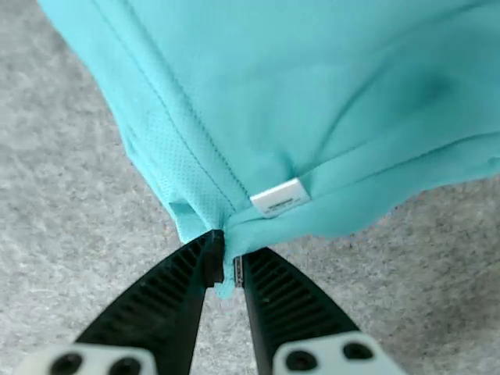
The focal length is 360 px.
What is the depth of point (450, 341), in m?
0.190
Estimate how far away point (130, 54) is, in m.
0.105
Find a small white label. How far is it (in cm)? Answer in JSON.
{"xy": [278, 198], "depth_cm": 12.6}
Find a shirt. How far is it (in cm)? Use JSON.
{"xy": [312, 102], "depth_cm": 11.4}
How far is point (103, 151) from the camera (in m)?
0.126
